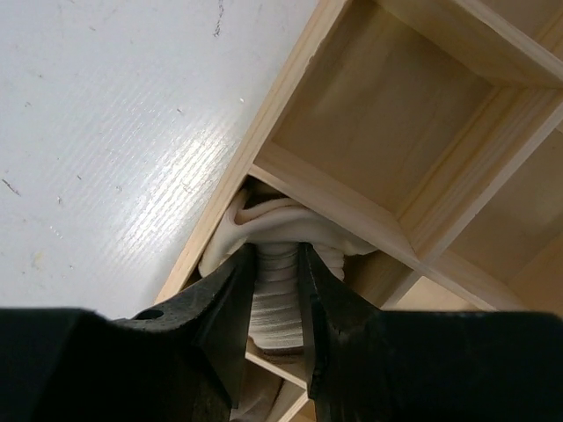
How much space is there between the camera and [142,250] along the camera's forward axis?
19.9 cm

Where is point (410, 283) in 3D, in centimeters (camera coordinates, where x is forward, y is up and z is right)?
(13.4, -2.9, 4.7)

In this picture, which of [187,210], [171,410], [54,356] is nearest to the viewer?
[54,356]

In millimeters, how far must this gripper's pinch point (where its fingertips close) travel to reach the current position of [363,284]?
43

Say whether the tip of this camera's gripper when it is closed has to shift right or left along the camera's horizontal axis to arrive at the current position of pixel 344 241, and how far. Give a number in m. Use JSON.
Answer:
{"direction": "right", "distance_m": 0.028}

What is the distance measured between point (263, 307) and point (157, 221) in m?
0.087

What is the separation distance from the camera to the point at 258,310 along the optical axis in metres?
0.142

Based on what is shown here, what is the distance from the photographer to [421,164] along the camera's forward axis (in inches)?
6.54

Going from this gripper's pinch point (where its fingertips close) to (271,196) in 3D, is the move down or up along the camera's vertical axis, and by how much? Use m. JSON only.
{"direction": "up", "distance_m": 0.023}

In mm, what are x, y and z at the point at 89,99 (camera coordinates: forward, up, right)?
(171, 55, -100)

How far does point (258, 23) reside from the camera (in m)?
0.152

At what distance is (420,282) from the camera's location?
0.188 metres

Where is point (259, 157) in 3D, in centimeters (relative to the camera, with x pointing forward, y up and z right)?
(13.0, 1.9, -1.1)

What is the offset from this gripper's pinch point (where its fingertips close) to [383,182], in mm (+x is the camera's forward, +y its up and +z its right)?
(21, 32, 52)

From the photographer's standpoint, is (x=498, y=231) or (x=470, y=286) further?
(x=498, y=231)

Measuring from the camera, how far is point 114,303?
0.215 meters

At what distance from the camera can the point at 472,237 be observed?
177 mm

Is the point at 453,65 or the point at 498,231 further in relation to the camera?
the point at 498,231

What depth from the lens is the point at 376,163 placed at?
0.551ft

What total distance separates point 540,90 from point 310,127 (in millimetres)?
89

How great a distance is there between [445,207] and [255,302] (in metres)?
0.084

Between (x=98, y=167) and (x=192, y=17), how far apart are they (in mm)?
91

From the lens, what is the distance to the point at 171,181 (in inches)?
7.19

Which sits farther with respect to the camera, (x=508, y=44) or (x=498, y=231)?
(x=498, y=231)

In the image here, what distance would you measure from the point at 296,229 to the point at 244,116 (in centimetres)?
6.8

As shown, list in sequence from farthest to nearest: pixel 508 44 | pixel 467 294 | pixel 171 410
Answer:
pixel 467 294
pixel 508 44
pixel 171 410

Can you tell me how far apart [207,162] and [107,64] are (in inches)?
2.57
